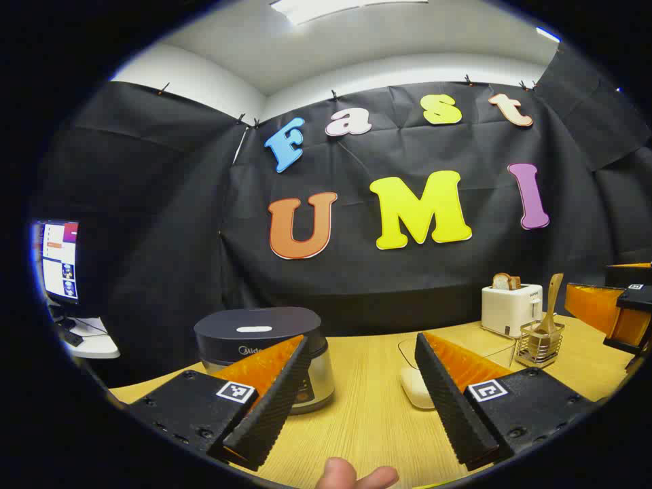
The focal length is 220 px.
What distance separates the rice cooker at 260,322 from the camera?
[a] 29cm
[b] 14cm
[a] 29cm
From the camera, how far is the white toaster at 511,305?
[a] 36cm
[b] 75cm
[a] 36cm
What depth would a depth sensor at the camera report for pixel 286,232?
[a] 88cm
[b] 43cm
[a] 88cm
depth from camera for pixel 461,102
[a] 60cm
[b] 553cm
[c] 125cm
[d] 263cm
[a] 60cm
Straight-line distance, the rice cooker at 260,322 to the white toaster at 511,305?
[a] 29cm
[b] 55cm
[b] 55cm
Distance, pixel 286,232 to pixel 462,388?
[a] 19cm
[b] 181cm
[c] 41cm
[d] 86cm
[d] 86cm
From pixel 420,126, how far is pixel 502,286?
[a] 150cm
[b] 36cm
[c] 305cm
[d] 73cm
[d] 73cm
